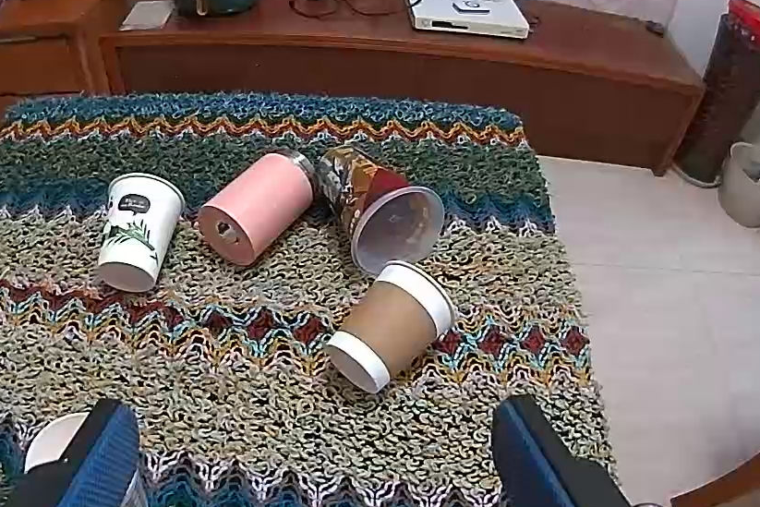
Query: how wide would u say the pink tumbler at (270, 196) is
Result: 6 cm
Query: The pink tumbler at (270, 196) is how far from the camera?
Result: 49 cm
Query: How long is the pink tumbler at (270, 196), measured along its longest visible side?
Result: 12 cm
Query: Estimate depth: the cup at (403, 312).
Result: 41 cm
